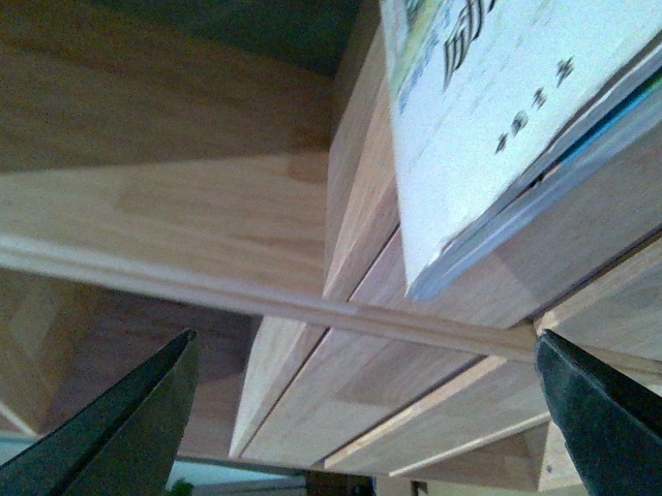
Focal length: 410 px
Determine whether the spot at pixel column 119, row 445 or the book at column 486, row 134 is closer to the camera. The spot at pixel column 119, row 445
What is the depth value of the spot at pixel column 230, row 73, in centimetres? 43.0 centimetres
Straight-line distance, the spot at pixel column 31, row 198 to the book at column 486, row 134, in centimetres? 28.8 centimetres
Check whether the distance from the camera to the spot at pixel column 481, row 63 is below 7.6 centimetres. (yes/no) No
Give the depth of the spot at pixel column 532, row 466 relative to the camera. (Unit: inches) 36.8 inches
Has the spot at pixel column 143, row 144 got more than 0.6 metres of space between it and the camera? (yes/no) No
